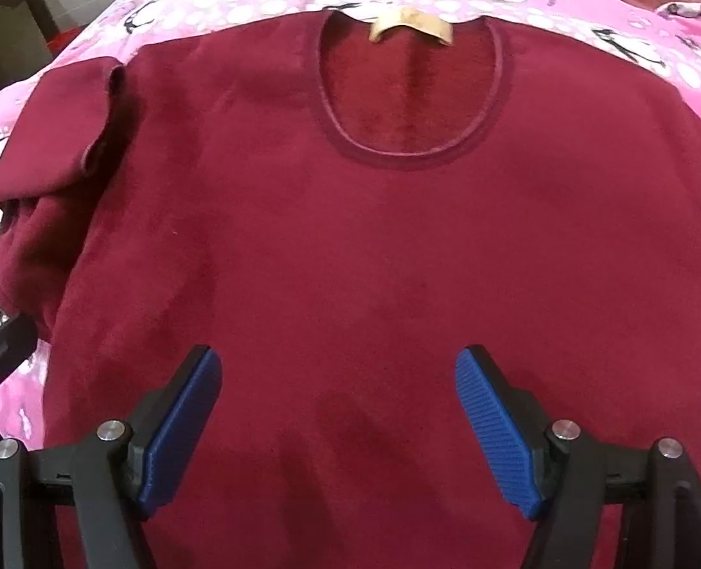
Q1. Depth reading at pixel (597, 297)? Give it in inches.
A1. About 5.2 inches.

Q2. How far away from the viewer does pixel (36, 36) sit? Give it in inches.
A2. 41.9 inches, roughly.

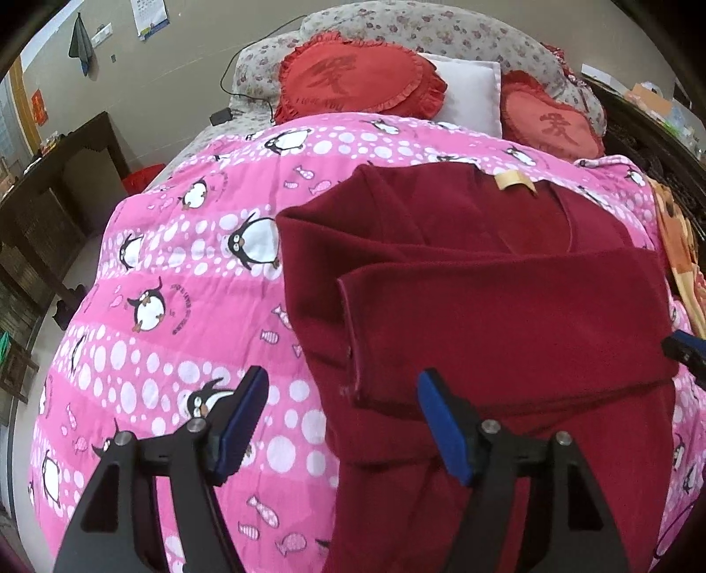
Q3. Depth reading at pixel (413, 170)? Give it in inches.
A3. About 7.6 inches.

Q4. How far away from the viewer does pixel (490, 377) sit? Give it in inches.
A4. 5.2 inches, roughly.

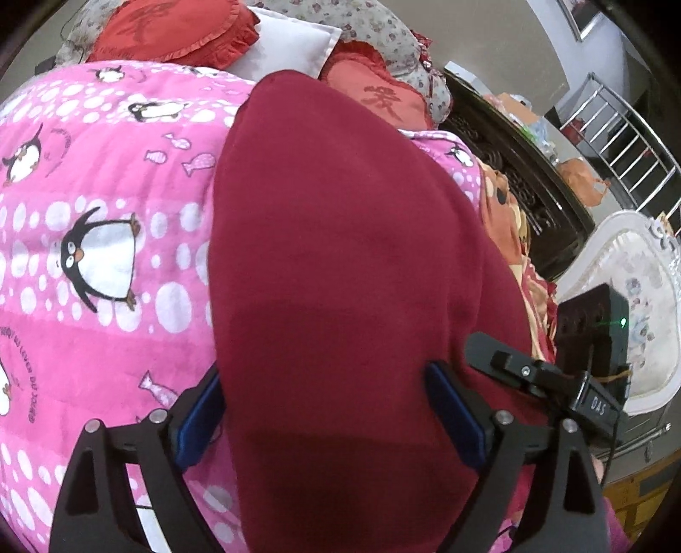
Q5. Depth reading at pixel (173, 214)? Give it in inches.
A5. About 4.3 inches.

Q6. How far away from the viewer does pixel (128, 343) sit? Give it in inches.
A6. 3.7 inches, roughly.

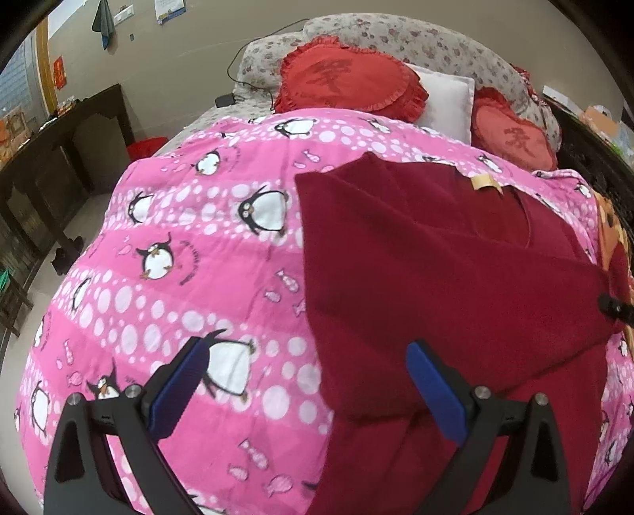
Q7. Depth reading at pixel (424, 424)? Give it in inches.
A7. About 5.0 inches.

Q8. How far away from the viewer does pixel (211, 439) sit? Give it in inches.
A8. 5.1 inches, roughly.

